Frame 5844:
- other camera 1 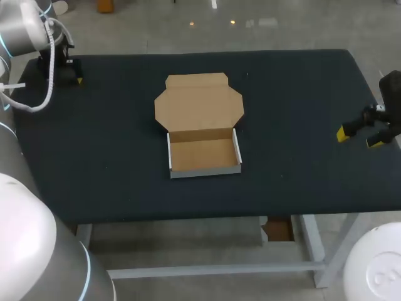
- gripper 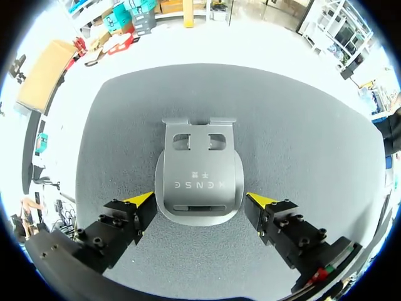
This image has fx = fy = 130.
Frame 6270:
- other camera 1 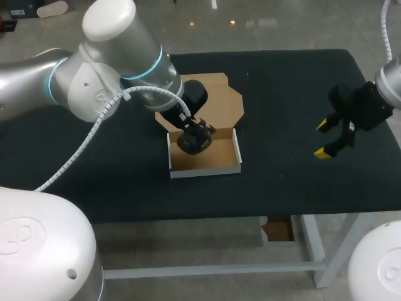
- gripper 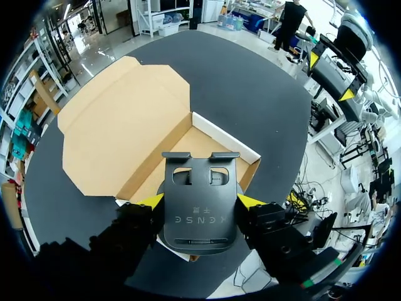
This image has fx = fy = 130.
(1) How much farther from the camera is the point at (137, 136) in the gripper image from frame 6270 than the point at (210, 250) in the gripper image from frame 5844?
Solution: 0.078 m
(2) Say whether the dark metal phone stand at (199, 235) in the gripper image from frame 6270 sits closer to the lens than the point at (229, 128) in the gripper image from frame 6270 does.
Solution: yes
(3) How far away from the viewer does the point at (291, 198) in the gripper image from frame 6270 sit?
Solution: 0.902 m
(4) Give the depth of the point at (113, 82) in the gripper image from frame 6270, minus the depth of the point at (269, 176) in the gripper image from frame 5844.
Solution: 0.048 m
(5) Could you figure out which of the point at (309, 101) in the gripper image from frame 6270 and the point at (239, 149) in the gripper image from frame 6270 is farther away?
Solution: the point at (309, 101) in the gripper image from frame 6270
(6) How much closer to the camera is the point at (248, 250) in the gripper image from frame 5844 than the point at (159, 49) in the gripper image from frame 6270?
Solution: 0.281 m
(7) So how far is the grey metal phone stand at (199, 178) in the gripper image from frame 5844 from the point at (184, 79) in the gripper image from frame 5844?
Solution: 0.115 m
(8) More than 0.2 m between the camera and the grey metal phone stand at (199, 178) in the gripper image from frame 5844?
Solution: no
